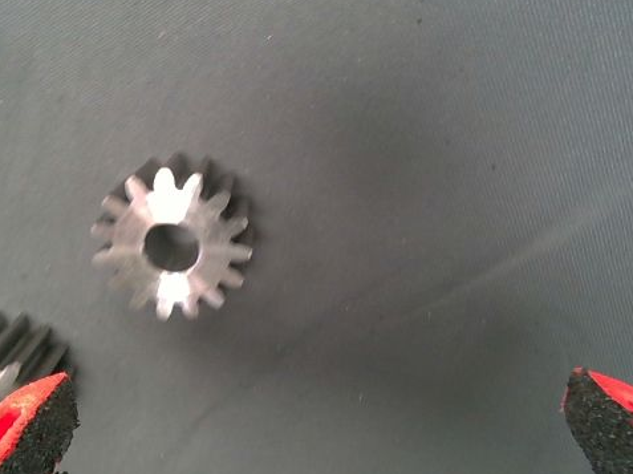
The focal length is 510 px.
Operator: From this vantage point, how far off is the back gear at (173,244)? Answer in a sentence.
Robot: The back gear at (173,244) lies at roughly 14.2 cm from the camera.
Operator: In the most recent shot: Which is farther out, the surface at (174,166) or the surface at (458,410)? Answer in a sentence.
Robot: From the camera's viewpoint, the farther of the surface at (174,166) and the surface at (458,410) is the surface at (458,410).
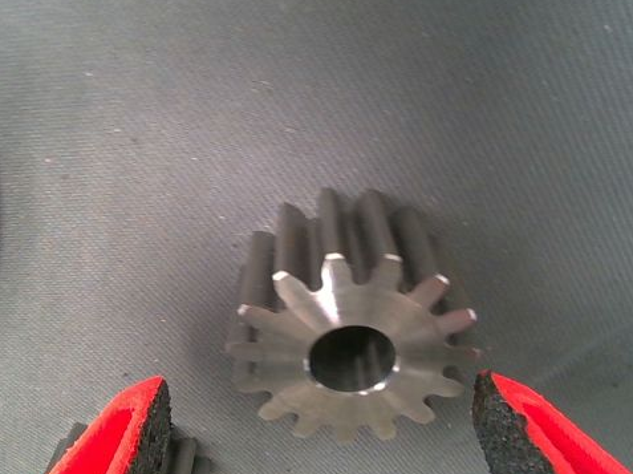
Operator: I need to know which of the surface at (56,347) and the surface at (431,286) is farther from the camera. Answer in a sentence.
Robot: Ranking the surface at (56,347) and the surface at (431,286) by depth, the farther comes out as the surface at (56,347).
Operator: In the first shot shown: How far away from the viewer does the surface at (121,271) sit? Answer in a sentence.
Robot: The z-distance from the camera to the surface at (121,271) is 13.3 cm.
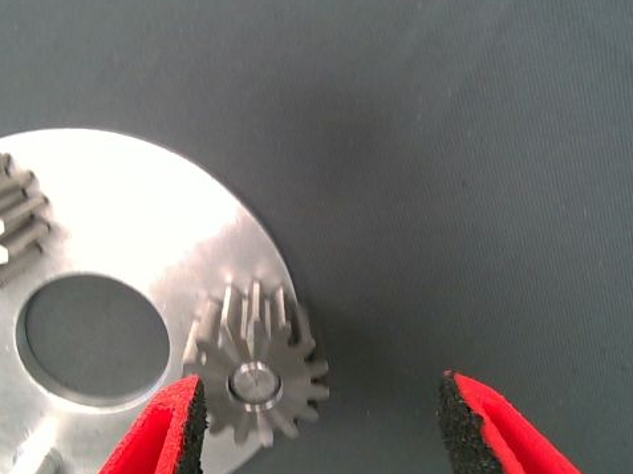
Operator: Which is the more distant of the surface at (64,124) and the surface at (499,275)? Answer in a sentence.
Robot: Of the surface at (64,124) and the surface at (499,275), the more distant from the viewpoint is the surface at (499,275).
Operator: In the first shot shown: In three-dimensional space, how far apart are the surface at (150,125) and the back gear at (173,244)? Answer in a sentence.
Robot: A string stretched from the surface at (150,125) to the back gear at (173,244) would measure 3.5 cm.
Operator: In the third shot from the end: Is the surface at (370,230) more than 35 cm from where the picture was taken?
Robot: no
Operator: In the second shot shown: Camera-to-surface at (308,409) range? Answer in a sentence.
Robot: The depth of the surface at (308,409) is 9.0 cm.
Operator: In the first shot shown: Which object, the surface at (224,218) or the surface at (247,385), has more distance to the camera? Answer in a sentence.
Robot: Between the surface at (224,218) and the surface at (247,385), the one lying at greater depth is the surface at (247,385).
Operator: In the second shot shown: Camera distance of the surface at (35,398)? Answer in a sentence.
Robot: Along the camera's viewing axis, the surface at (35,398) is 11.9 cm out.
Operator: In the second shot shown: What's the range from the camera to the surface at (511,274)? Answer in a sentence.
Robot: The surface at (511,274) sits 10.6 cm from the camera.
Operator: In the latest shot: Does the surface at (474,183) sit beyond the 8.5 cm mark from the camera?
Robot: yes
